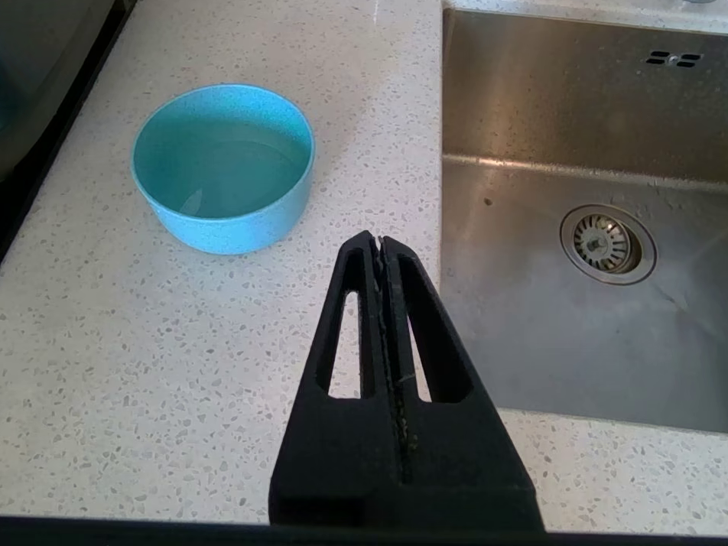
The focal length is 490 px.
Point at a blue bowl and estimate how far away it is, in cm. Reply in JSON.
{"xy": [222, 168], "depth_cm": 33.9}
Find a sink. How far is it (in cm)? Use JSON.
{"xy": [612, 225], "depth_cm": 49.7}
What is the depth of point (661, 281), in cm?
46.6
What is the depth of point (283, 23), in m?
0.422
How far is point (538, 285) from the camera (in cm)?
46.3
